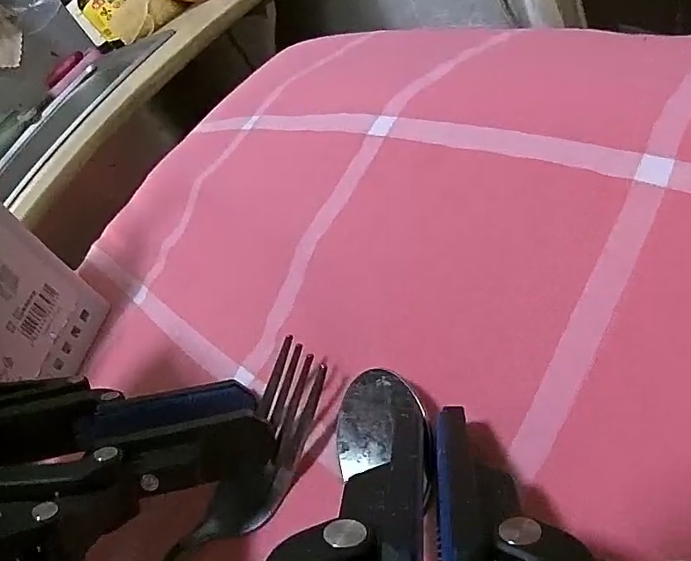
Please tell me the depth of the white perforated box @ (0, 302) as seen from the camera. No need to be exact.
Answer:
8 in
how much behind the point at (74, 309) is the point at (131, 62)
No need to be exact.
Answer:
14 in
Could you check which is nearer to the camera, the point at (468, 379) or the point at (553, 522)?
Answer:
The point at (553, 522)
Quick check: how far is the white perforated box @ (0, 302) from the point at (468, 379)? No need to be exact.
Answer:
8 in
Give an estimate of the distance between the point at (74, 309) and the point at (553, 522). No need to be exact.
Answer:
9 in
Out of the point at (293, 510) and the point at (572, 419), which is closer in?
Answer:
The point at (572, 419)
